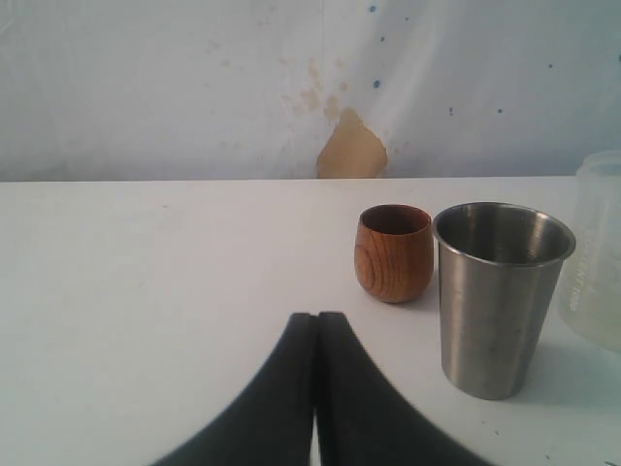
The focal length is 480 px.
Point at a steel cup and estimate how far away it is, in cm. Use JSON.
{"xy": [501, 291], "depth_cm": 29.4}
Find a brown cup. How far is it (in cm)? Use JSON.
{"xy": [393, 252], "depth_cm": 40.6}
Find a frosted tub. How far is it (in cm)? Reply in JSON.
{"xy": [604, 252], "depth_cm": 36.2}
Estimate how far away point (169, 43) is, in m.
0.674
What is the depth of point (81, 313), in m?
0.446
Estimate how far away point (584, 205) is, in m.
0.372
